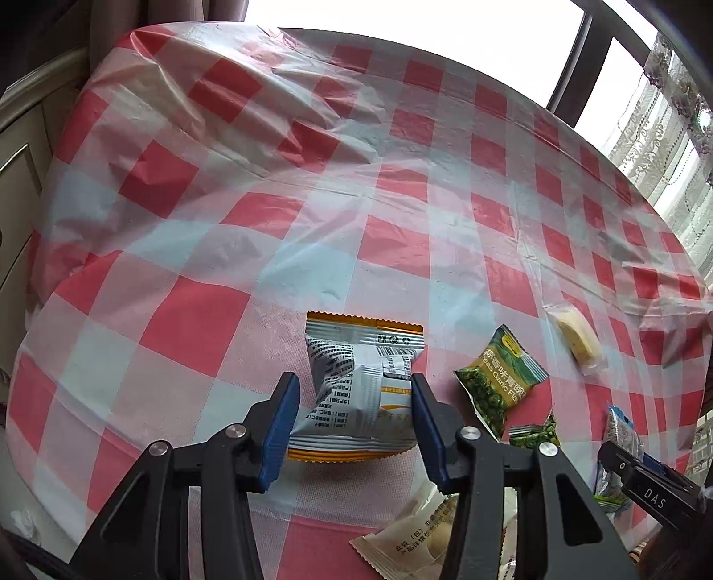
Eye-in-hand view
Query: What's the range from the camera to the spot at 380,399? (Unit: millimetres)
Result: 104 millimetres
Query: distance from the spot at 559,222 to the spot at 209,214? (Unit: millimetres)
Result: 424 millimetres
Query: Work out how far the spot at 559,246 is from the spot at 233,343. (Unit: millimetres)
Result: 379 millimetres
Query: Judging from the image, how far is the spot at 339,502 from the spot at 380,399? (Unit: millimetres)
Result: 59 millimetres
